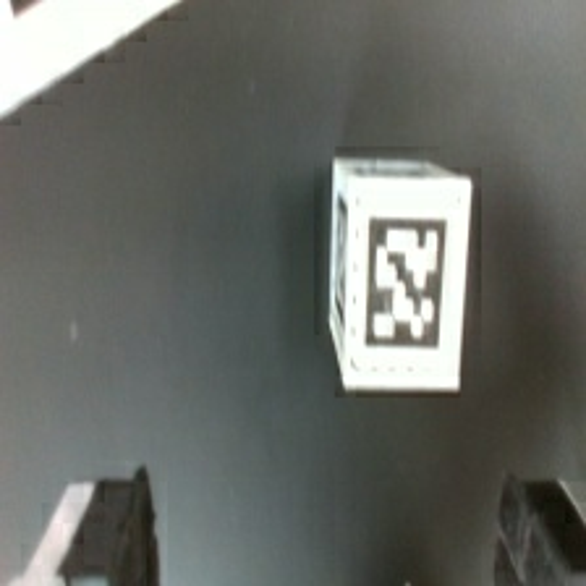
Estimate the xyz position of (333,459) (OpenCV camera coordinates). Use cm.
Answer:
(1.3, 3.4, 14.4)

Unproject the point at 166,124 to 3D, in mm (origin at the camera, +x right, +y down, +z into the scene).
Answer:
(-40, -28, 126)

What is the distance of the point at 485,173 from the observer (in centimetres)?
13.3

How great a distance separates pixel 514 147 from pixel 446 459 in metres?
0.063

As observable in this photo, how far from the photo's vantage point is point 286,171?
0.427 feet

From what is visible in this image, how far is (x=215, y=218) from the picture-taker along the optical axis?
131 mm

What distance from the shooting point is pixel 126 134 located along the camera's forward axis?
0.415ft

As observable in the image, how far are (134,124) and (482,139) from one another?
108 millimetres

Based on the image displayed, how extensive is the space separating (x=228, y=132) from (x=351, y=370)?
0.056m

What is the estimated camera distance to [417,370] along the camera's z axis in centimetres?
10.9

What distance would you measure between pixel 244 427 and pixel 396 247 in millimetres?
65

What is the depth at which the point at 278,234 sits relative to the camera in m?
0.133

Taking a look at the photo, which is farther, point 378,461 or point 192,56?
point 378,461

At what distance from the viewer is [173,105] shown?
0.126 meters

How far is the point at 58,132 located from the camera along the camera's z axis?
0.125m

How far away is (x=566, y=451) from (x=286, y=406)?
0.100 metres

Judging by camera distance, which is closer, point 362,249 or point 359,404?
point 362,249

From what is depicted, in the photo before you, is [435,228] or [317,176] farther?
[317,176]

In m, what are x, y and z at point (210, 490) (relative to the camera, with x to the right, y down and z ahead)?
(-0.030, 0.039, 0.143)

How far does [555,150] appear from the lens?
133 millimetres
